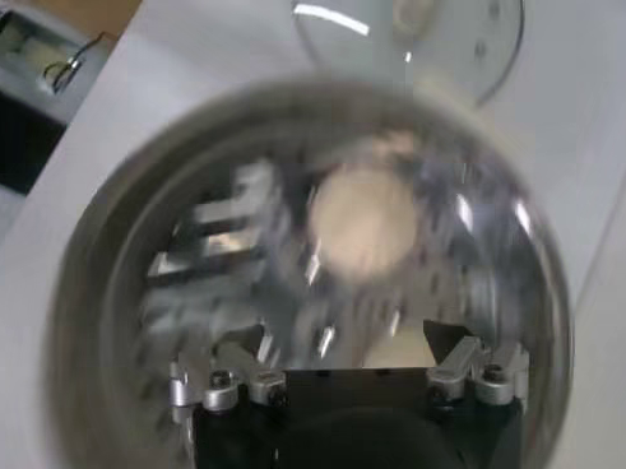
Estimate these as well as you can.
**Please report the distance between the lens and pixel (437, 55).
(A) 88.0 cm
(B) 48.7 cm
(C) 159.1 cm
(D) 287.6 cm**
B

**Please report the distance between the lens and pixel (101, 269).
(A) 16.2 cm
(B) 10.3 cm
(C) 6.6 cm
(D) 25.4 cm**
D

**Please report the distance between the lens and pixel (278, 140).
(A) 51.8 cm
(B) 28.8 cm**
B

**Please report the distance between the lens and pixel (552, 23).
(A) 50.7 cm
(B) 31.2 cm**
A

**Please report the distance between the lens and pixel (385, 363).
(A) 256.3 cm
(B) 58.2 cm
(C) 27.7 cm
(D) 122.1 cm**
C

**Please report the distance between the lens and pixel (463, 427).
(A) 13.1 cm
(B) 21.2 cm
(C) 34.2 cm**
A

